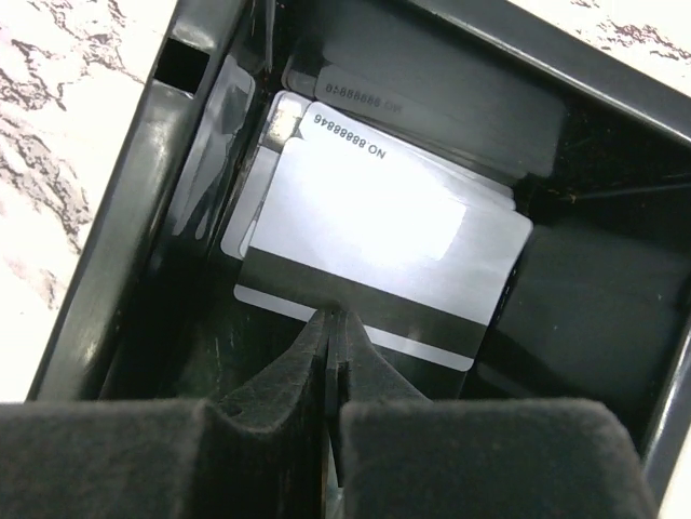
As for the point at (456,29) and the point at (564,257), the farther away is the point at (564,257).
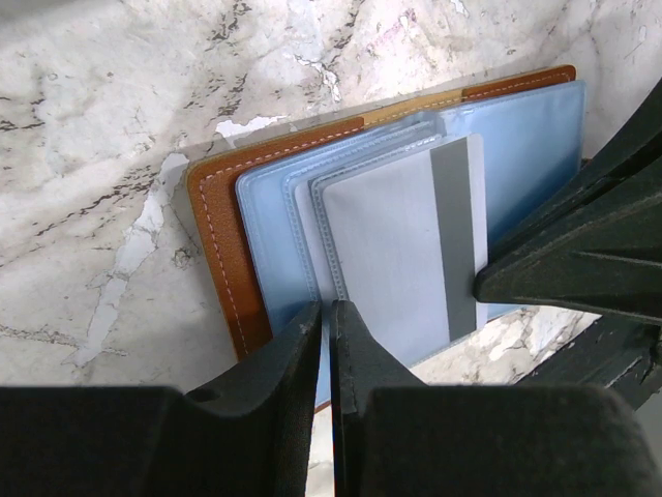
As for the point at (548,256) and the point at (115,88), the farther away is the point at (548,256).
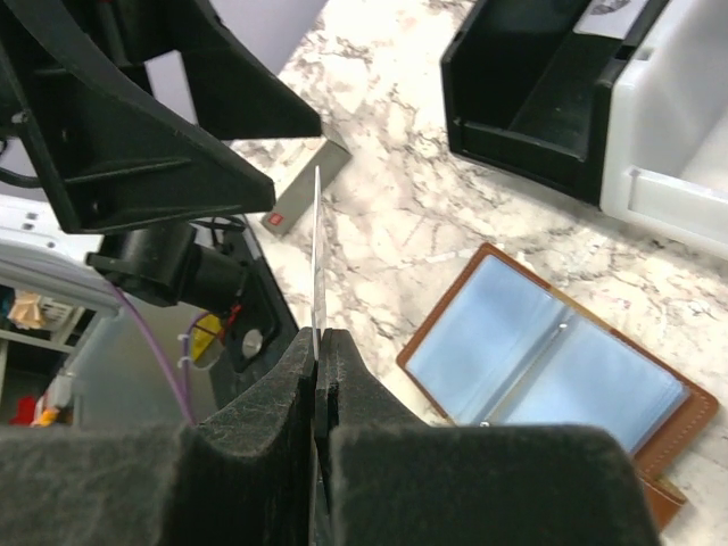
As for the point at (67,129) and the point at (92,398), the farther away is the point at (92,398).
